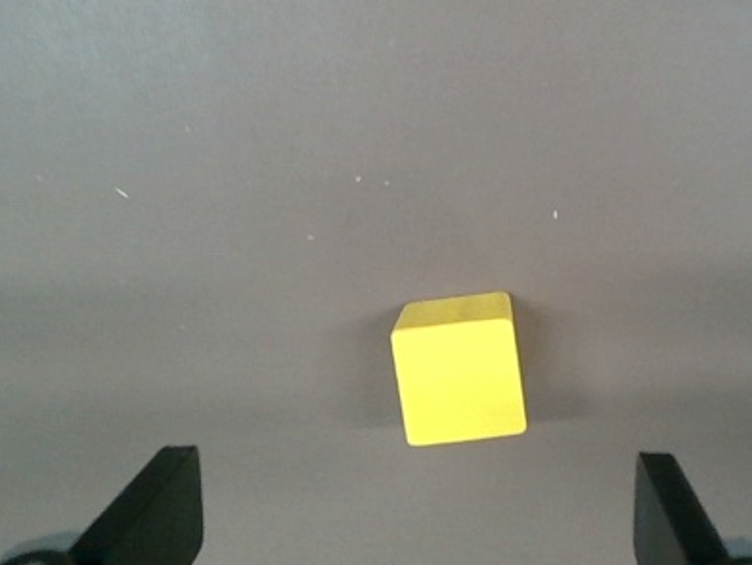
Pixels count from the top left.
the yellow block, width
I need it in cm. Reply in plain English. 4.9 cm or so.
